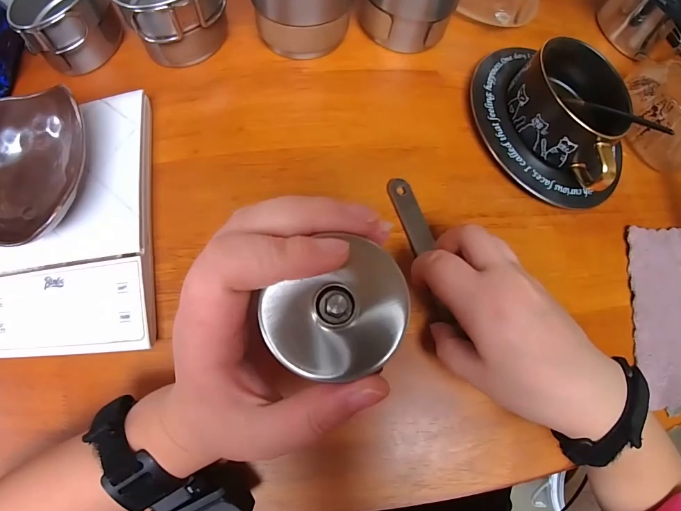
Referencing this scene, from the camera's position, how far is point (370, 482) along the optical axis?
0.267 m

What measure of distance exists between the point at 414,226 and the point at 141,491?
0.231m

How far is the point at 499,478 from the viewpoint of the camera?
0.843 ft

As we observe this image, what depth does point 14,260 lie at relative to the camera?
23.4 cm

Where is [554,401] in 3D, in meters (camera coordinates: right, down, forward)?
(0.111, 0.071, 0.188)

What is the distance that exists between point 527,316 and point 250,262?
14.2 centimetres

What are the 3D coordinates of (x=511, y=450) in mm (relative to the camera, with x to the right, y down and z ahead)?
(123, 131, 259)

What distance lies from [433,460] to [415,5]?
322 millimetres

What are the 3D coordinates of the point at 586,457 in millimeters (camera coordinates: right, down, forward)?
(140, 106, 188)

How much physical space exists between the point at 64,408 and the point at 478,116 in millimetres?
365

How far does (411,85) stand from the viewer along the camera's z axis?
316mm

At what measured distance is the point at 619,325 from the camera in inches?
11.38

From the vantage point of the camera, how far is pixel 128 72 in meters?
0.309

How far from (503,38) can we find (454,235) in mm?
231

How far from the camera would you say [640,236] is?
0.299m

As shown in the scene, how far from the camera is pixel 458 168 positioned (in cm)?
30.0

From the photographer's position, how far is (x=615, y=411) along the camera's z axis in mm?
183
